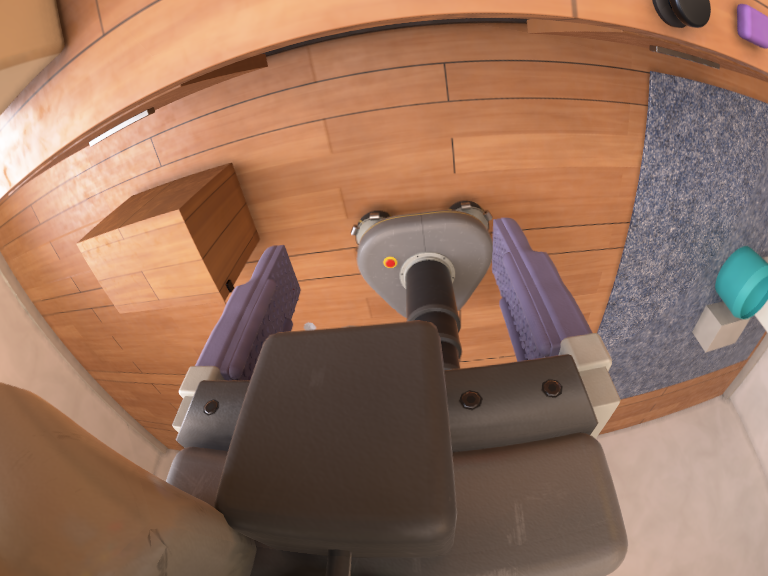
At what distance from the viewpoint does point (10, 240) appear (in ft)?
4.610

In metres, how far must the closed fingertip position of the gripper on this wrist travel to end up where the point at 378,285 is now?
1.093

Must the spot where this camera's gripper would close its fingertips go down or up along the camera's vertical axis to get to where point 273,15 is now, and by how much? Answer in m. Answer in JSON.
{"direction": "up", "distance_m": 0.213}

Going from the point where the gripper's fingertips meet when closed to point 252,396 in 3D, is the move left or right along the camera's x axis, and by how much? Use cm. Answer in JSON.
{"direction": "left", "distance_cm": 2.3}

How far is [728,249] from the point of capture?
1.310 metres

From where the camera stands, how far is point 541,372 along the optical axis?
68 mm

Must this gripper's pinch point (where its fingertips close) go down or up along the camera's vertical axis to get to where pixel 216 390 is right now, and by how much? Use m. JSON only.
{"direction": "down", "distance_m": 0.041}

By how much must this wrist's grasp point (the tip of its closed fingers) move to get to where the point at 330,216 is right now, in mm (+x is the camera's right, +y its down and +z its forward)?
(-220, -276, 1206)

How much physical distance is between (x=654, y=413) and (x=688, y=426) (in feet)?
1.827

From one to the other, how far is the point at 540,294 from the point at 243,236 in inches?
53.07

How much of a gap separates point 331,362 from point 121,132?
5.522ft

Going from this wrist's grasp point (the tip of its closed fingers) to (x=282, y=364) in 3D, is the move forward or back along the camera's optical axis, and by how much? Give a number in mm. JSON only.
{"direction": "back", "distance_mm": 105}

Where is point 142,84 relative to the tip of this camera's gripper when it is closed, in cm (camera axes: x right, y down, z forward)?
(-24.3, -18.8, 8.2)

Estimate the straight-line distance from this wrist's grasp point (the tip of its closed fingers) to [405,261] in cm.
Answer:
102.8

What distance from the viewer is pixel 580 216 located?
1.309 meters

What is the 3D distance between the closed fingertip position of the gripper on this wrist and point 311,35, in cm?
22.2

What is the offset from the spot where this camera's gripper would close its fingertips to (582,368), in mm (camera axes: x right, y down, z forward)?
(48, 35, -82)

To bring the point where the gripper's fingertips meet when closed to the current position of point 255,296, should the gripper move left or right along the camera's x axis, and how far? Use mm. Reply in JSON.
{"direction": "left", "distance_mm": 52}

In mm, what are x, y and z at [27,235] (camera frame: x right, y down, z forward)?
(-2396, -353, 1388)

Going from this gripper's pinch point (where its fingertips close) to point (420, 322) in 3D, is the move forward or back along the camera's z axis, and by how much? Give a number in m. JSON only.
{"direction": "back", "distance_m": 0.102}
